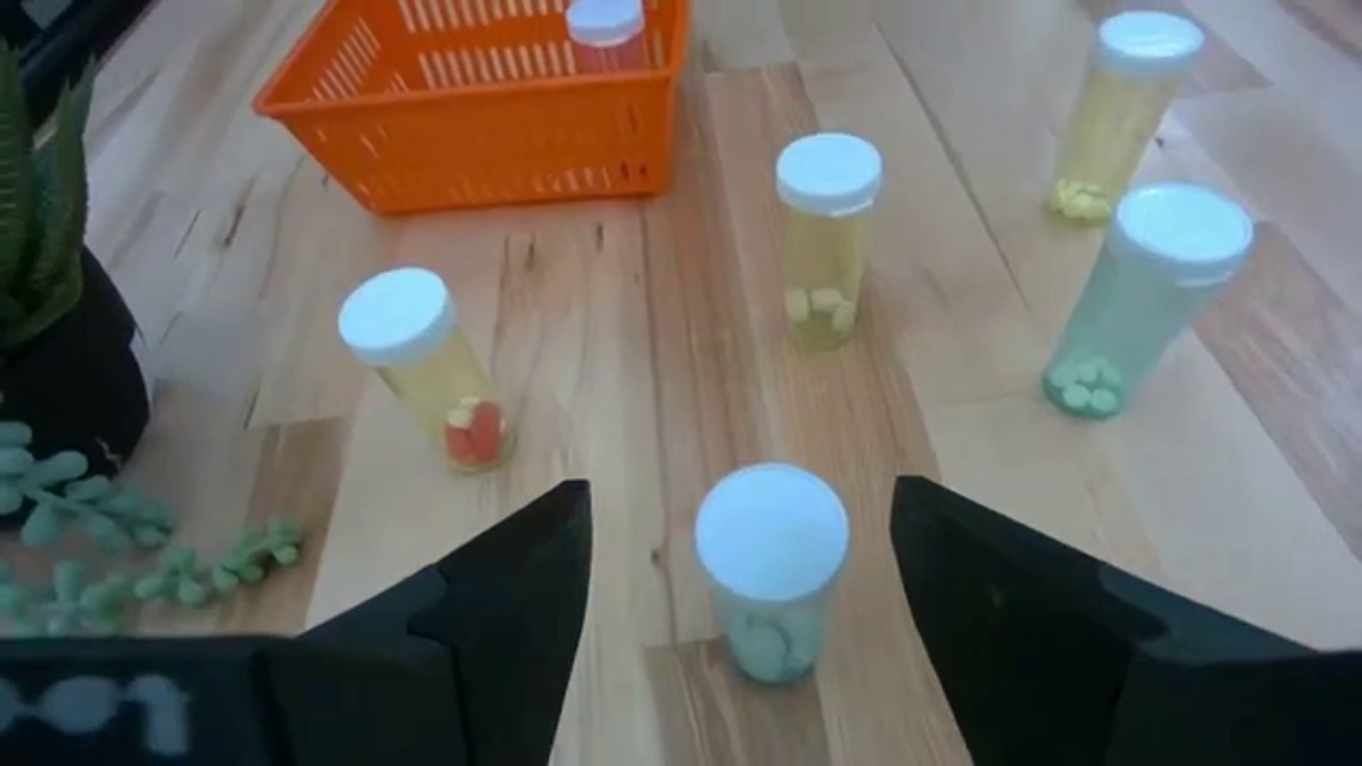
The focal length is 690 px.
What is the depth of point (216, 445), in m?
0.22
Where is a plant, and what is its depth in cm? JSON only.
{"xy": [45, 192], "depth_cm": 16.9}
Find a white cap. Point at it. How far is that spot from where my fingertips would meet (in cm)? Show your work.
Where the fingertips would meet: at (749, 509), depth ≈ 11.0 cm
White cap: at (773, 530), depth ≈ 11.6 cm
Ahead = object depth - fingertip depth = 11.6 - 11.0 = 0.6 cm
Right of the fingertips ≈ 0.5 cm
Down from the fingertips ≈ 0.5 cm
Straight-line distance = √(ahead² + right² + down²) = √(0.6² + 0.5² + 0.5²) = 0.9 cm
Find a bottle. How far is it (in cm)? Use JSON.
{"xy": [1180, 235], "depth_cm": 14.6}
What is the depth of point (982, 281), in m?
0.23
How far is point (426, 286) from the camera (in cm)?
16.5
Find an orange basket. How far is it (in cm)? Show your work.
Position in the image: (499, 130)
Edge pixels: (256, 106), (673, 106)
Size in pixels = 673 - 256 = 417 px
Real size ≈ 14.5 cm
Distance from the camera = focal length × real size / size in pixels = 690 × 14.5 / 417 = 24.0 cm
